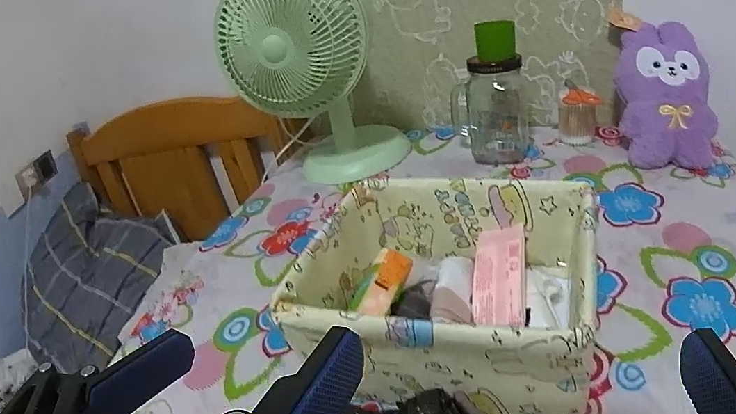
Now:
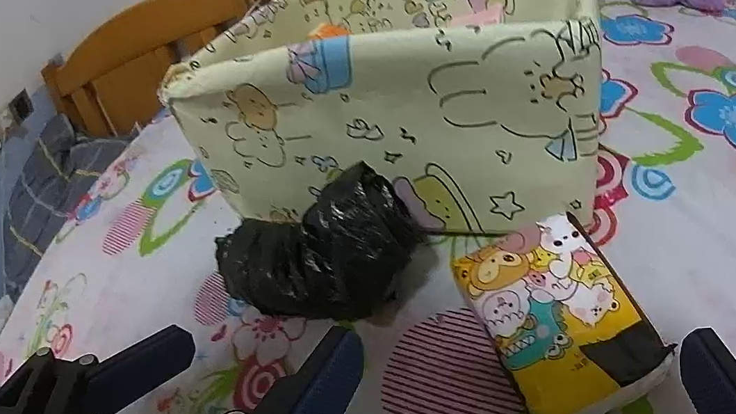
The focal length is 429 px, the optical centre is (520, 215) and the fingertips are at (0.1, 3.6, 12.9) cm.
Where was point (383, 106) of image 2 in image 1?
[453, 359]
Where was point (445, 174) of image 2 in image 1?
[490, 393]
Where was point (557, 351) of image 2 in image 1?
out of view
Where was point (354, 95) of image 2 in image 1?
[433, 352]
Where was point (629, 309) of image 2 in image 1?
out of view
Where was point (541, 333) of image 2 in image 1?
out of view
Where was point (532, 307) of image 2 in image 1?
out of view
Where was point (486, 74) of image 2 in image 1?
[522, 355]
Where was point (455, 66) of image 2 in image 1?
[503, 350]
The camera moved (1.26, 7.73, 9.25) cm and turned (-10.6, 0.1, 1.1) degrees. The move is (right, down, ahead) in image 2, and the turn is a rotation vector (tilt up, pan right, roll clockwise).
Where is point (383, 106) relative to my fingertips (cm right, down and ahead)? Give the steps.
Same point in image 1: (453, 359)
Lens distortion: too large to triangulate
Depth: about 14.6 cm
Right of the camera: about -4.9 cm
Down from the camera: about -3.9 cm
Offset = (right, down, depth) - fingertips = (-4.9, -3.9, 14.6) - (0.1, 3.6, 12.9) = (-5.0, -7.5, 1.7) cm
Between the fingers? no
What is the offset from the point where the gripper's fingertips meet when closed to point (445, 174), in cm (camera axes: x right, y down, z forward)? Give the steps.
Same point in image 1: (490, 393)
Lens distortion: too large to triangulate
Depth: about 16.6 cm
Right of the camera = (x - centre x) * depth / focal length = (445 - 520) * 16.6 / 429 = -2.9 cm
Down from the camera = (y - centre y) * depth / focal length = (174 - 215) * 16.6 / 429 = -1.6 cm
Offset = (right, down, depth) - fingertips = (-2.9, -1.6, 16.6) - (0.1, 3.6, 12.9) = (-3.0, -5.2, 3.7) cm
Between the fingers? no
